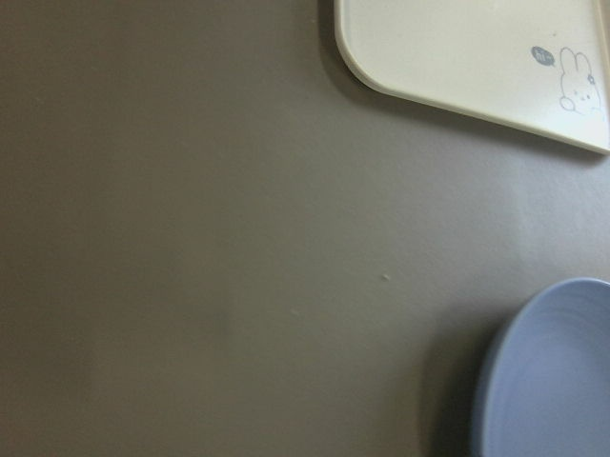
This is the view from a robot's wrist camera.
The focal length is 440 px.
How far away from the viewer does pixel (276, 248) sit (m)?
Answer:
0.255 metres
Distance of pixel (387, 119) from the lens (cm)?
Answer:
30.7 centimetres
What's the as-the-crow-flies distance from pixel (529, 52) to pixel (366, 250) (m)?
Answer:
0.252 metres
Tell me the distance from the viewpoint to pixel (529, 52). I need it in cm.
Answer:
38.4 centimetres
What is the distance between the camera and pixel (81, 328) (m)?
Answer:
0.208 metres
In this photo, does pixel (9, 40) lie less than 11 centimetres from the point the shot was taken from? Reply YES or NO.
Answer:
NO
